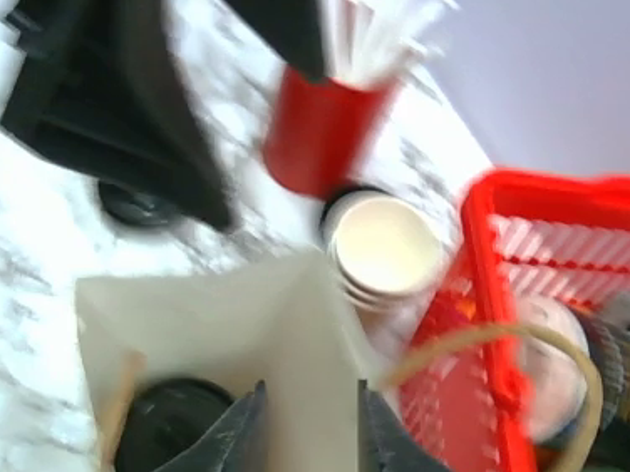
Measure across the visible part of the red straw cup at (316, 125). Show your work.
Actual span ≈ 9.1 cm
Endpoints: (273, 113), (368, 141)
Span in the image = √((368 - 273)² + (141 - 113)²) = 99 px
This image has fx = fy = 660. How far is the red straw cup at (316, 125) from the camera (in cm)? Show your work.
Distance from the camera = focal length × actual span / span in the image = 660 × 9.1 / 99 = 60.7 cm
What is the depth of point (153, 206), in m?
0.592
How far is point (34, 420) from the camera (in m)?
0.503
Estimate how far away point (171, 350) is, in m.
0.367
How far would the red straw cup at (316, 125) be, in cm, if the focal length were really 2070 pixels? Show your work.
Distance from the camera = focal length × actual span / span in the image = 2070 × 9.1 / 99 = 190.3 cm
